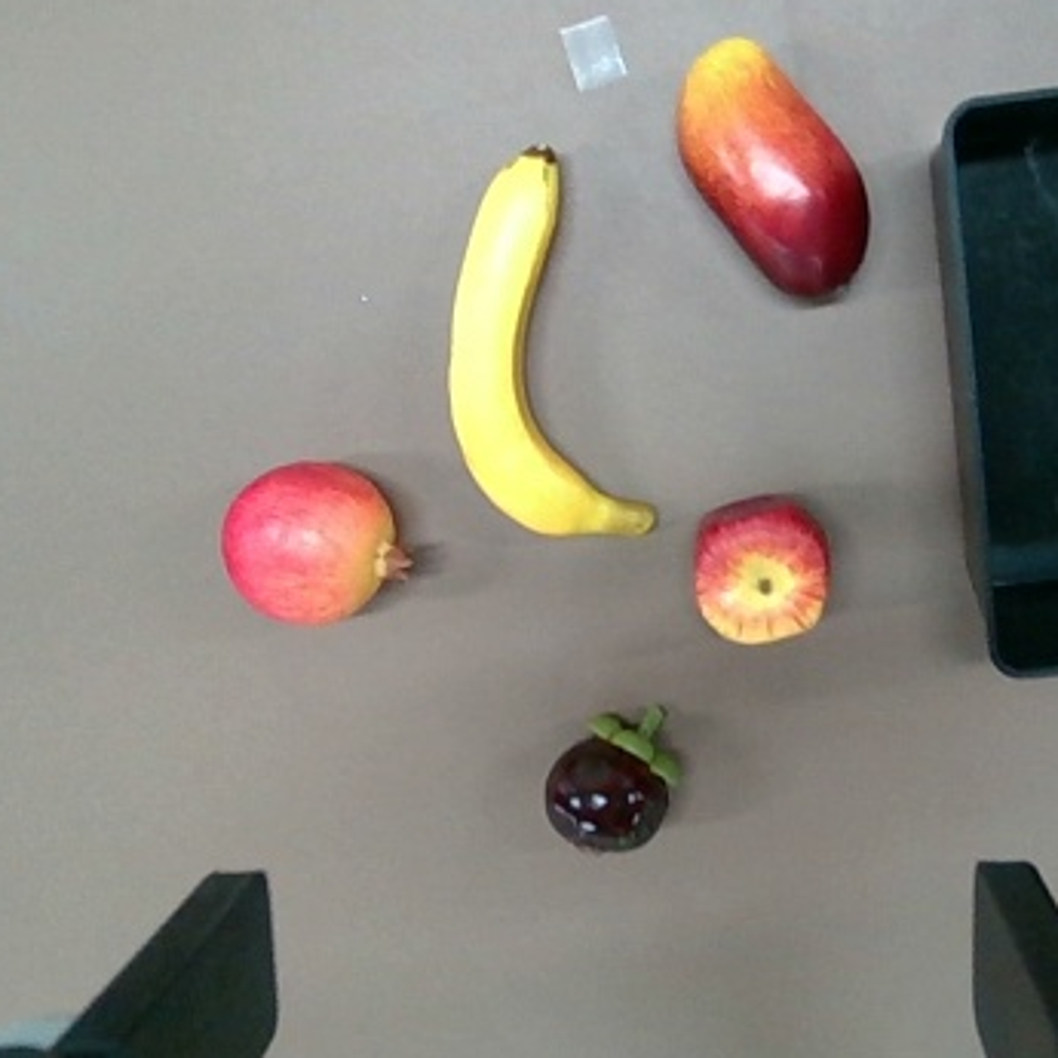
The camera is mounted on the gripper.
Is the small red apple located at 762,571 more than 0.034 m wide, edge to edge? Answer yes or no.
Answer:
Yes
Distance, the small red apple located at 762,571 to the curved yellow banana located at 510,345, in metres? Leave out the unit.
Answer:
0.158
